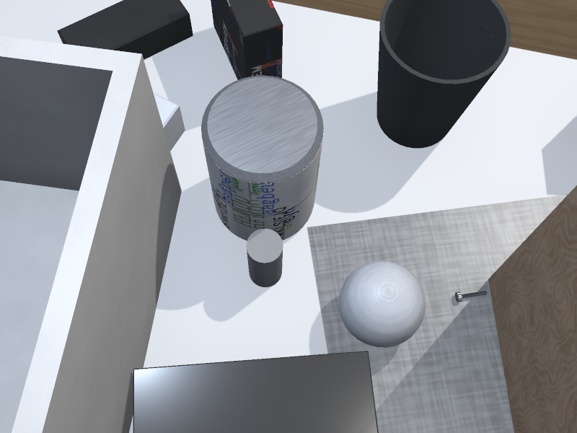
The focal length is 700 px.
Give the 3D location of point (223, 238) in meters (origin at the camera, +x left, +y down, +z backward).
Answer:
(0.047, 0.016, -0.505)

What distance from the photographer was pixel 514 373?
45.1cm

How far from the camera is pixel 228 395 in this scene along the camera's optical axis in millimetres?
427

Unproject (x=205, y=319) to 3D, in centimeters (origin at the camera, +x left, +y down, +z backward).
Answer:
(5.8, 7.1, -48.2)

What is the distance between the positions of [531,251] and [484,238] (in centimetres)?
9.5

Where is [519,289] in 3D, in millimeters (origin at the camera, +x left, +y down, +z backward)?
(-145, 46, -437)

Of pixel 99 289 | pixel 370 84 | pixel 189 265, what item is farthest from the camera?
pixel 370 84

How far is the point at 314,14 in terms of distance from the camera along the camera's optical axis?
1.917 feet

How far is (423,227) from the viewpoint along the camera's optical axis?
0.511m

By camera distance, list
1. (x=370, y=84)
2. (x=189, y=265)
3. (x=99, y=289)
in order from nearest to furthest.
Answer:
(x=99, y=289)
(x=189, y=265)
(x=370, y=84)

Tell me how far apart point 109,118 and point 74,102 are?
2.29 inches

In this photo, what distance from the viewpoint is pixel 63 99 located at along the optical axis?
393 millimetres

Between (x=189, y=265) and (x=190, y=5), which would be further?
(x=190, y=5)

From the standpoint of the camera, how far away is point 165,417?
0.421 m

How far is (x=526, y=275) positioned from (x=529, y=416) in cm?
8.8

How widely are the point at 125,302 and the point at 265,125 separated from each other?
0.434 ft

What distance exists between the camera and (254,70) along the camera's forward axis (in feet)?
1.685

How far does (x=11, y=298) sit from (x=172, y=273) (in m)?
0.112

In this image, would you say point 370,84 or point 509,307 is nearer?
point 509,307

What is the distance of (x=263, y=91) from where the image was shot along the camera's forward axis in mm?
425

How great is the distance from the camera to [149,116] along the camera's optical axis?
15.57 inches
